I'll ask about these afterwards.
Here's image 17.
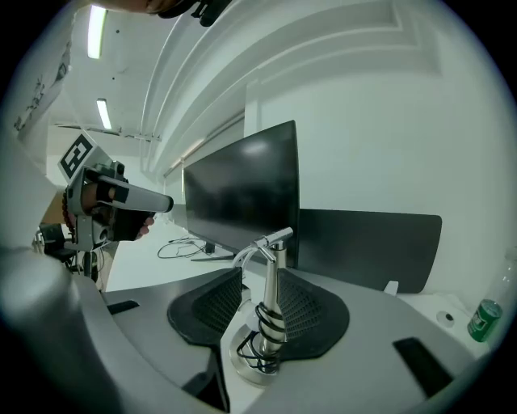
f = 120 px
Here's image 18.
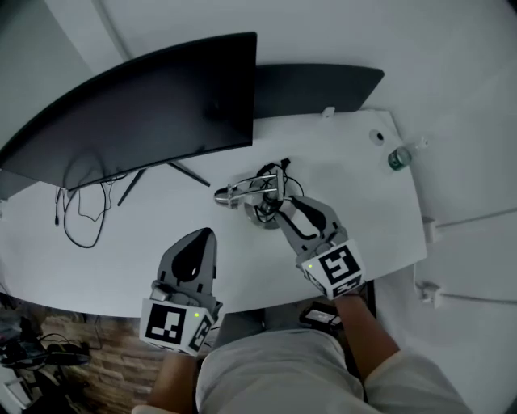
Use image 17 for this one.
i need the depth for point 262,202 30.7 cm.
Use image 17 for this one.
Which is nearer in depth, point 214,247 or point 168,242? Point 214,247.
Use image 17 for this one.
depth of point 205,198 46.8 cm.
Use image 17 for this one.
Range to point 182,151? 159.3 cm.
